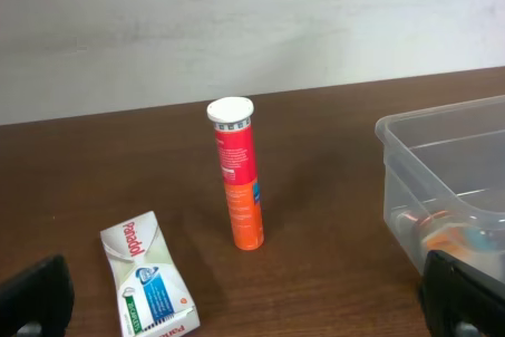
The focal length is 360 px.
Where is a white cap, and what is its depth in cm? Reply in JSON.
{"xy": [230, 109], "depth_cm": 26.8}
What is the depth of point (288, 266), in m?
0.307
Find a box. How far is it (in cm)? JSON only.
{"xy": [155, 304], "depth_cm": 25.0}
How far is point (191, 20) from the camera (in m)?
0.574
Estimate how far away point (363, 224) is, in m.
0.339
